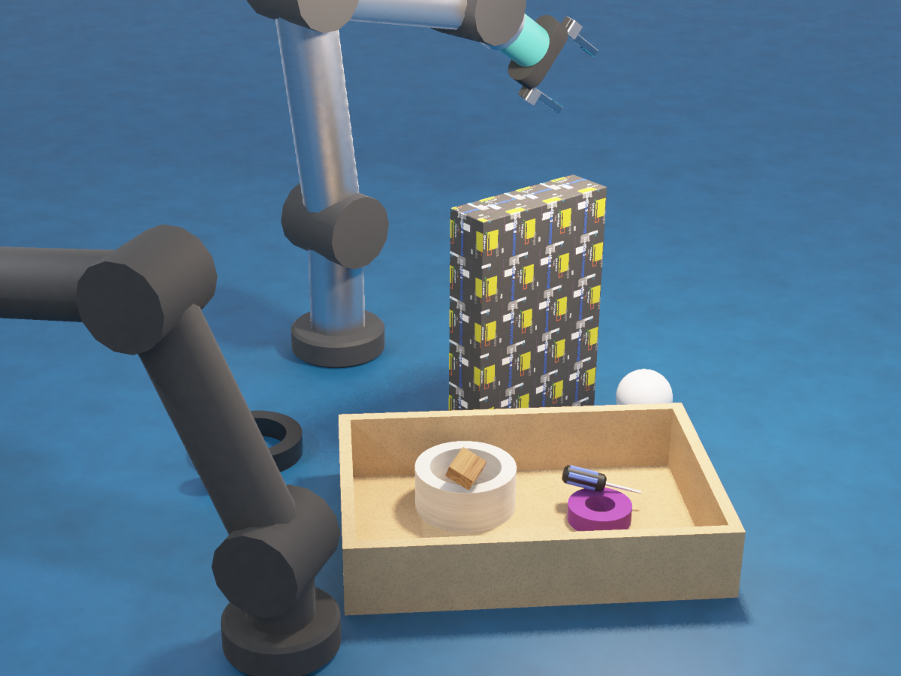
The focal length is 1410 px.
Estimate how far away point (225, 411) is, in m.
1.192
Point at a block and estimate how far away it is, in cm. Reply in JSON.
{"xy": [465, 468], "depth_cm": 143.6}
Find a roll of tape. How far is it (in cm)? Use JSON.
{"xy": [601, 502], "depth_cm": 149.7}
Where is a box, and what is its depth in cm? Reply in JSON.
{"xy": [526, 297], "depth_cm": 158.0}
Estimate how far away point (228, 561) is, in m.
1.219
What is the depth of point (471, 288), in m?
1.545
